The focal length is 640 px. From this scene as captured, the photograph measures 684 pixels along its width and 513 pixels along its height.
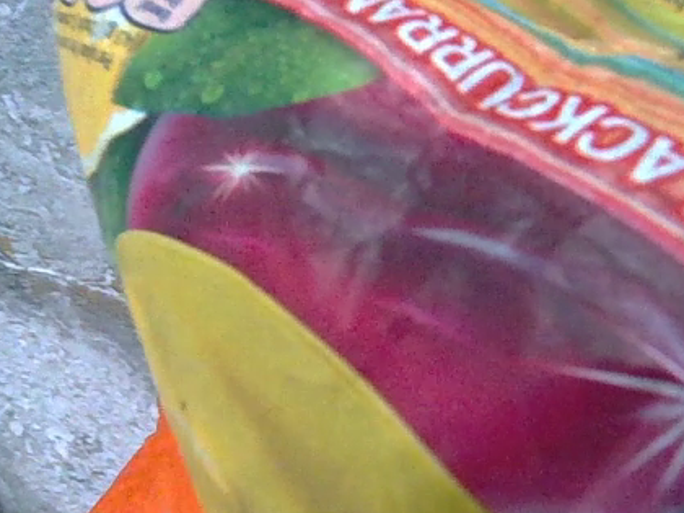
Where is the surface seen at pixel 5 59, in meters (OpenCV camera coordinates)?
(-0.064, -0.037, 0.131)

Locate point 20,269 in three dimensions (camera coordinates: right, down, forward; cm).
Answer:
(-6.9, 0.3, 14.4)

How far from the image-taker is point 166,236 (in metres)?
0.075

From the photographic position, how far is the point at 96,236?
0.134m

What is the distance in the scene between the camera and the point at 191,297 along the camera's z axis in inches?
2.81

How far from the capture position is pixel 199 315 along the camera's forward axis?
0.070 m

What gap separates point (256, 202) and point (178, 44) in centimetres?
2.7

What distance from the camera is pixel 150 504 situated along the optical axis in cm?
10.3

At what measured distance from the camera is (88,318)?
0.141 m

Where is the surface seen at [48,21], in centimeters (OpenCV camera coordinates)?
(-5.4, -4.3, 12.6)

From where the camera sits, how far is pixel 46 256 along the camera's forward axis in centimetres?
14.0

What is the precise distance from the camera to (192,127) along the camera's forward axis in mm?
79

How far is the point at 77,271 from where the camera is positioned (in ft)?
0.454
